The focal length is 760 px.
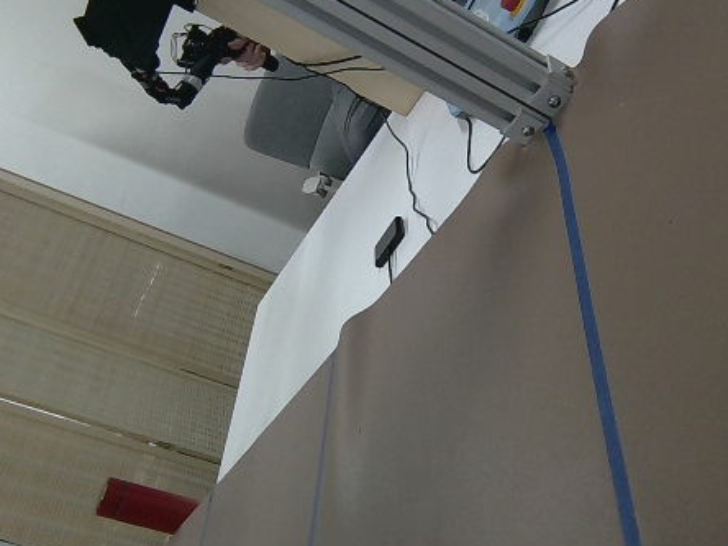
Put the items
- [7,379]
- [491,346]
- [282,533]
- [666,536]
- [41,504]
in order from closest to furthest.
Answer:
[666,536], [491,346], [282,533], [41,504], [7,379]

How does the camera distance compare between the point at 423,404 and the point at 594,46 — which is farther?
the point at 423,404

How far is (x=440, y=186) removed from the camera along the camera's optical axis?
3.496 feet

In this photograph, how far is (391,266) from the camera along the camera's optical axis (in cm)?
111.8

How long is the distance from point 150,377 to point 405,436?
1.821 meters

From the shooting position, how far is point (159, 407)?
7.392ft

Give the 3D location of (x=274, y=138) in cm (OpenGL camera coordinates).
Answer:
(-30.7, 46.7, -264.7)

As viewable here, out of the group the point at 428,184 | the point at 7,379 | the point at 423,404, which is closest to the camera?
the point at 423,404

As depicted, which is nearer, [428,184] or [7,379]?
[428,184]

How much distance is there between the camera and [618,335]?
420 mm

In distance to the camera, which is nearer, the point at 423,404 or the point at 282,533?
the point at 423,404

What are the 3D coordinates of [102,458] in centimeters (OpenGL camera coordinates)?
(-68.8, -49.0, -206.1)

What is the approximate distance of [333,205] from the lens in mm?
1584

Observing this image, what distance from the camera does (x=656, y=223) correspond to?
1.398ft

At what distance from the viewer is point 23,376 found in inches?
84.09

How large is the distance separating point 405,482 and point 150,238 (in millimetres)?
2209

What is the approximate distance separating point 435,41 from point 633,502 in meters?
0.347

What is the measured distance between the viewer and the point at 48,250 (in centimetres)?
244.4

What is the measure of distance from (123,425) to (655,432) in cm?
200.1

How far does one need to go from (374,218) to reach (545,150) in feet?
2.348

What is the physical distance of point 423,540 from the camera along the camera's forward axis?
53.3 cm

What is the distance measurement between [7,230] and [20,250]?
0.271ft

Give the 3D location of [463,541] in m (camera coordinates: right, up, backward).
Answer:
(0.064, -0.173, -0.487)
